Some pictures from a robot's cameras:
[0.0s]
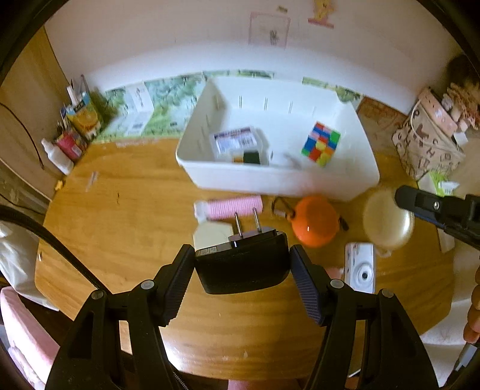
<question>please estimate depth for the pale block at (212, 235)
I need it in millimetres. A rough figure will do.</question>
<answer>251</answer>
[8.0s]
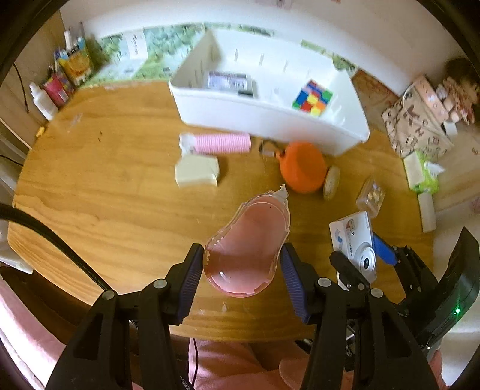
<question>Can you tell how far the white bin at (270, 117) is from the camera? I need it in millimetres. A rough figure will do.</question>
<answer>230</answer>
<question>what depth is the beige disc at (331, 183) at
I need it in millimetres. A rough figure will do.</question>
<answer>240</answer>
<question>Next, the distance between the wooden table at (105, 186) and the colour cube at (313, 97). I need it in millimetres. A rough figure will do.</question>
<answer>376</answer>
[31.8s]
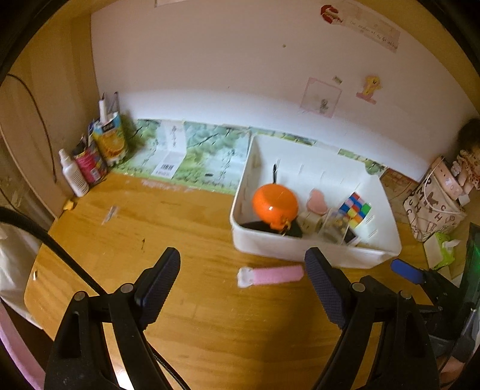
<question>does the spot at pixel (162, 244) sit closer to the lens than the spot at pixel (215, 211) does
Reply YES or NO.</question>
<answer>YES</answer>
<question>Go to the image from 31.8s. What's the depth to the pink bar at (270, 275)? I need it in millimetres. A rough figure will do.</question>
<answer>255</answer>
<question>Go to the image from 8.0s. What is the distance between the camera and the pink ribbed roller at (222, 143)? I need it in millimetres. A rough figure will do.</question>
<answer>250</answer>
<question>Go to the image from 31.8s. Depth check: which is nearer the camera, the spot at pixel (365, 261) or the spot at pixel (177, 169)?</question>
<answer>spot at pixel (365, 261)</answer>
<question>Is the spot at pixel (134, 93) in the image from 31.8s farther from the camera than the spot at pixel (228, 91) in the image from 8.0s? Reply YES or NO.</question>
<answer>YES</answer>
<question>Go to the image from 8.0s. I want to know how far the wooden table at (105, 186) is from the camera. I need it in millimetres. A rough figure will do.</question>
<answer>228</answer>
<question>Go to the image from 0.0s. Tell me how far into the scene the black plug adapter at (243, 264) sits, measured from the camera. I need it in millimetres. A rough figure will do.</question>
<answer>101</answer>
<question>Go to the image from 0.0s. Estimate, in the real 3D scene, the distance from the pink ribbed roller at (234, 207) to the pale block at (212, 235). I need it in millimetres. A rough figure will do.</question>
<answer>54</answer>
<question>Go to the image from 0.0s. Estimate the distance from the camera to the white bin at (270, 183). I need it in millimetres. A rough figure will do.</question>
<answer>262</answer>
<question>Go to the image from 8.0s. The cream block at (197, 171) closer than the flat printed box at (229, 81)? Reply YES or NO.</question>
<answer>YES</answer>
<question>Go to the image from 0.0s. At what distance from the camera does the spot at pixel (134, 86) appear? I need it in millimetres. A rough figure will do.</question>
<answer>333</answer>
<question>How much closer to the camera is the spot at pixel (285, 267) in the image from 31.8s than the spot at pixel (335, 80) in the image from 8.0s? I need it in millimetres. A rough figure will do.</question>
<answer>53</answer>
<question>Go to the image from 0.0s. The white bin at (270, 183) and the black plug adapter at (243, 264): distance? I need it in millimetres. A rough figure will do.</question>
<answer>177</answer>
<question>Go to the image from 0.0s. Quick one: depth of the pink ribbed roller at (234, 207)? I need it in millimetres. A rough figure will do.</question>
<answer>272</answer>
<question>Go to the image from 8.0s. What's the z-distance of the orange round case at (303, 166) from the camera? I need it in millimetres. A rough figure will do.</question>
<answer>231</answer>
